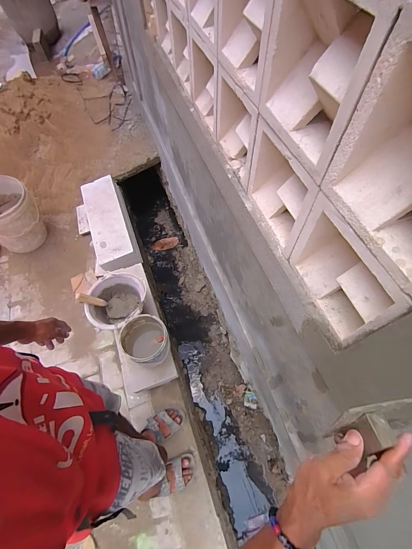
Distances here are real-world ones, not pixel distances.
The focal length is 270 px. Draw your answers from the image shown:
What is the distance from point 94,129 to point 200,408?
191.7cm

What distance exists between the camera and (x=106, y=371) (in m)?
1.295

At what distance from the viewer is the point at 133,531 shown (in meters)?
1.005

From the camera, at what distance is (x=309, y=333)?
1.759 feet

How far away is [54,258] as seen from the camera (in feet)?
5.265

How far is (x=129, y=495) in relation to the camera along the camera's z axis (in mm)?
580

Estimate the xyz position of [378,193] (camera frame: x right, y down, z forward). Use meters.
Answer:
(0.204, -0.096, 0.326)

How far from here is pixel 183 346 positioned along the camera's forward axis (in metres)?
1.650

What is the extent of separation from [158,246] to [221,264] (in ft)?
3.066

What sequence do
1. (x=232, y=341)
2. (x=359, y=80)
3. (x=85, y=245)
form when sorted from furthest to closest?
(x=85, y=245), (x=232, y=341), (x=359, y=80)

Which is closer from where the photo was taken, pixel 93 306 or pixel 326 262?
pixel 326 262

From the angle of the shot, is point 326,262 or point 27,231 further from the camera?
point 27,231

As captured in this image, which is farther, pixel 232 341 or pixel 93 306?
pixel 232 341

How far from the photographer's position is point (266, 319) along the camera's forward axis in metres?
0.813

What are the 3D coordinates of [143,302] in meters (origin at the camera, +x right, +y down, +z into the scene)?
(-0.259, 0.115, 1.126)

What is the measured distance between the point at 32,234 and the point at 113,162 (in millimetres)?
673

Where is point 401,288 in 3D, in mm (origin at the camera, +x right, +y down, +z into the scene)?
(221, 15, 313)

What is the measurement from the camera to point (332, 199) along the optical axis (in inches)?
14.74

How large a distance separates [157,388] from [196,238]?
75.5 cm

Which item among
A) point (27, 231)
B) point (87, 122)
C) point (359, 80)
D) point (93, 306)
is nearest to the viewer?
point (359, 80)

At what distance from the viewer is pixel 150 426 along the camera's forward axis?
3.692 ft

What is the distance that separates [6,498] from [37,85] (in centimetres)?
238.5

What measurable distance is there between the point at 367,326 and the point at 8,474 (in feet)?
1.407
